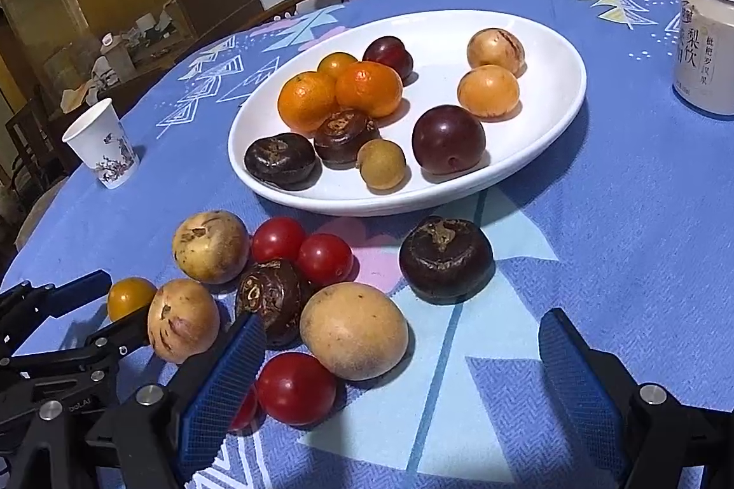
The tan round fruit at x=353, y=327 has a width of 4.2 centimetres.
Comparing the white oval plate with the red tomato at x=297, y=391, the nearer to the camera is the red tomato.
Between the tan round fruit at x=353, y=327 and the drink can, the one that lies farther from the camera is the drink can.
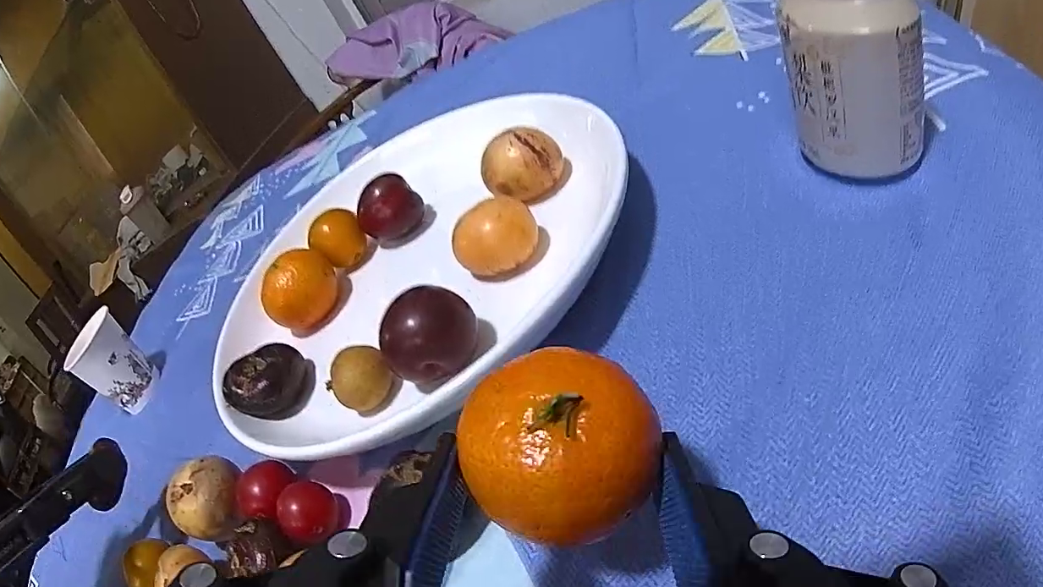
The tangerine at x=559, y=434 has a width of 4.3 centimetres.
Comparing the red tomato at x=310, y=511 with the tangerine at x=559, y=434, the nearer to the camera is the tangerine.
Between the tan round fruit at x=494, y=239 and the paper cup, the one that lies farther from the camera is the paper cup.
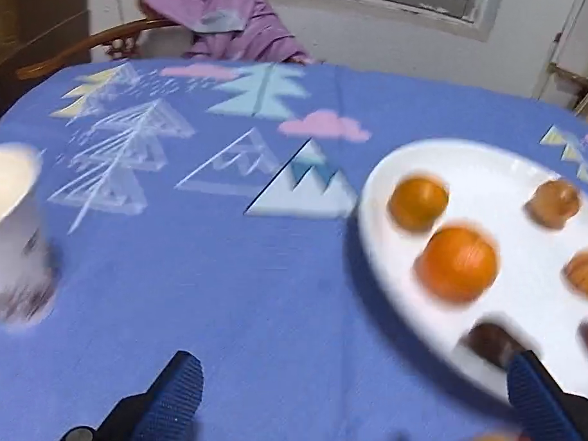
The speckled orange-brown fruit at x=457, y=264 has a width of 4.5 centimetres.
Comparing the blue cloth with the white plate, the nearer to the camera is the blue cloth.
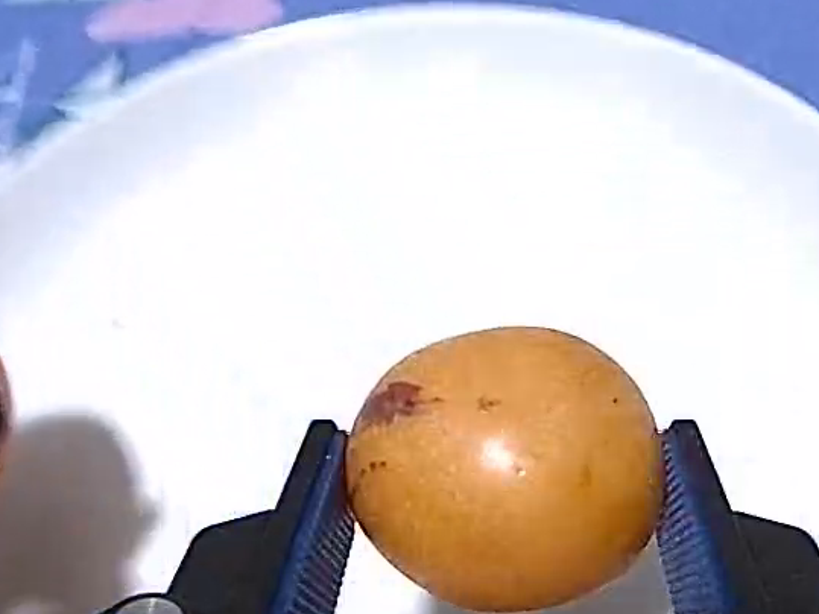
The orange-yellow fruit at x=505, y=459 has a width of 3.8 centimetres.
